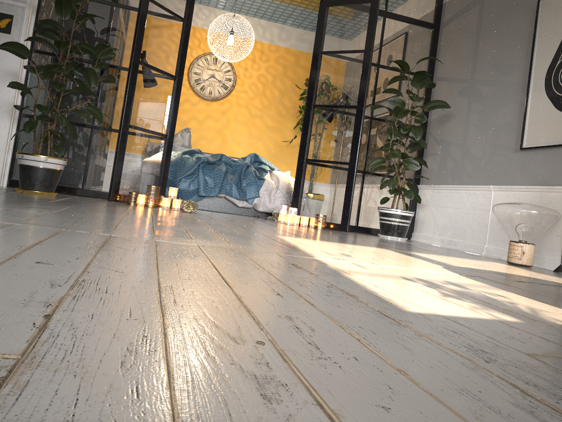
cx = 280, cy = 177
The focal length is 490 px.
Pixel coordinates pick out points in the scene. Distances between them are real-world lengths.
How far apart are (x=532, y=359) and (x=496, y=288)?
1.08 meters

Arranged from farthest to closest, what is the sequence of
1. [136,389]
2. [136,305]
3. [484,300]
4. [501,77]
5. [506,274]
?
1. [501,77]
2. [506,274]
3. [484,300]
4. [136,305]
5. [136,389]

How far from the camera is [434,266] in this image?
240 centimetres

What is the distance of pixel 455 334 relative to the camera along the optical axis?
94cm

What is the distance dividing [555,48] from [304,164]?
237cm

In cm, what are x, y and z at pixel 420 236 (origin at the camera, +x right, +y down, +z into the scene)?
(146, 61, 508)

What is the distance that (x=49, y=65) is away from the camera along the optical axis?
385 centimetres

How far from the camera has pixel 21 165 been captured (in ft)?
11.8

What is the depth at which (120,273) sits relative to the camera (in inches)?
41.8

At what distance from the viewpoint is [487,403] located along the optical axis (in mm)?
595

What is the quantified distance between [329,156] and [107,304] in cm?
408

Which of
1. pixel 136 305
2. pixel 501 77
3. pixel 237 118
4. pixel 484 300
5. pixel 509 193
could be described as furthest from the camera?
pixel 237 118

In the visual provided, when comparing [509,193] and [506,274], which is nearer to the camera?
[506,274]

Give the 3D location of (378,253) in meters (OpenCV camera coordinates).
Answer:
(0.55, 0.42, 2.74)

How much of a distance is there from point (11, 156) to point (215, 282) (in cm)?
381

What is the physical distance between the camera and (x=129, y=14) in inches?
178

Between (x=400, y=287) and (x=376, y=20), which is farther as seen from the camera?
(x=376, y=20)

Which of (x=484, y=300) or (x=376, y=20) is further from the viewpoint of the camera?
(x=376, y=20)

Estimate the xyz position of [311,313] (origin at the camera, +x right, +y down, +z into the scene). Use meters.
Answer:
(0.06, 0.26, 0.94)

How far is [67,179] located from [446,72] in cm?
390

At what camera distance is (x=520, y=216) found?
3253mm

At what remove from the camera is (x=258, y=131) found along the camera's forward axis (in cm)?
755

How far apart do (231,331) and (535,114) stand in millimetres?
3737
